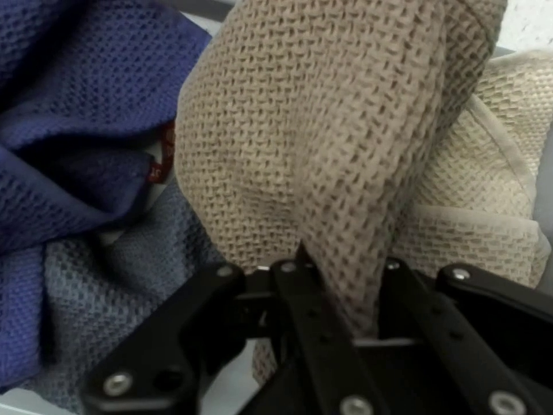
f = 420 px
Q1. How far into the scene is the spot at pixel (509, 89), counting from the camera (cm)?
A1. 21.1 centimeters

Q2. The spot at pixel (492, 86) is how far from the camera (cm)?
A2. 20.9 centimeters

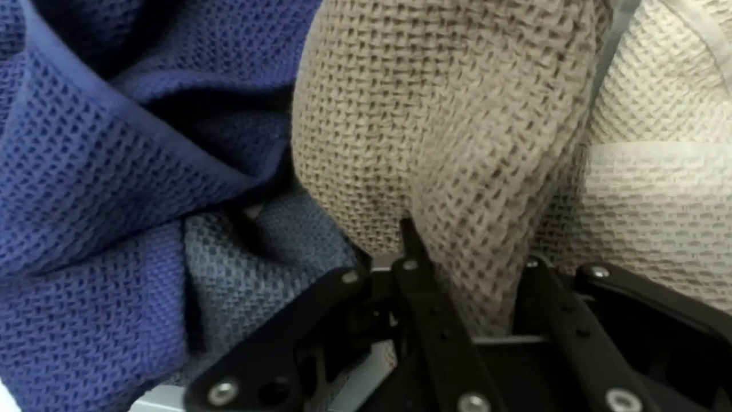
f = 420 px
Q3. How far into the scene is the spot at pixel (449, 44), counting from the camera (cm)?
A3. 12.6 centimeters

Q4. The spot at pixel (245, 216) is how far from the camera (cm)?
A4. 21.6 centimeters

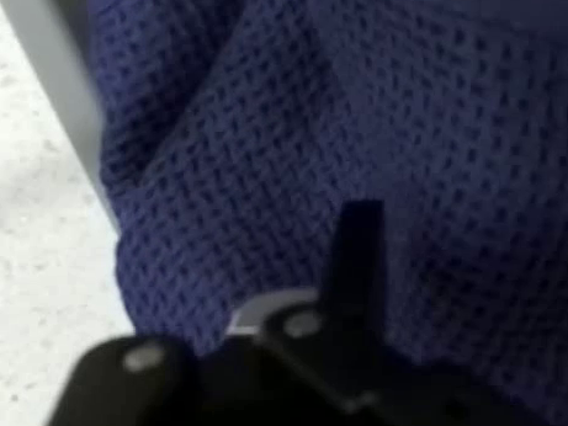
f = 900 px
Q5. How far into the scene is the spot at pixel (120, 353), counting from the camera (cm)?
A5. 11.4 centimeters

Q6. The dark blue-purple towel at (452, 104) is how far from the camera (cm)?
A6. 15.4 centimeters

